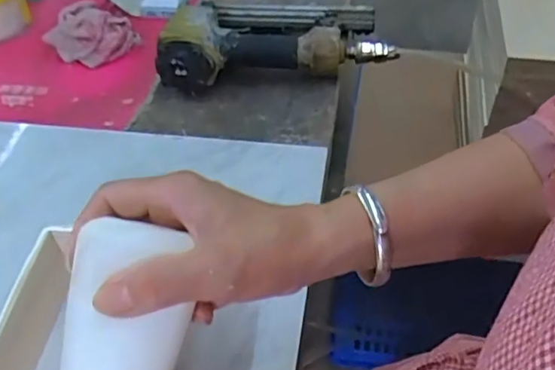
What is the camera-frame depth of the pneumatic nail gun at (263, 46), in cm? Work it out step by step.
Edges: (155, 56), (375, 24)
Physical size across the view ≈ 25.4 cm
Size in the image = √((375 - 155)² + (56 - 24)²) = 222 px
Focal length ≈ 570 px
Distance = focal length · physical size / size in the image = 570 · 25.4 / 222 = 65.2 cm
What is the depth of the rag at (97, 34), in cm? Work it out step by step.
Edges: (64, 8), (117, 59)
Physical size across the view ≈ 8.8 cm
Size in the image = √((117 - 64)² + (59 - 8)²) = 74 px
Distance = focal length · physical size / size in the image = 570 · 8.8 / 74 = 67.8 cm
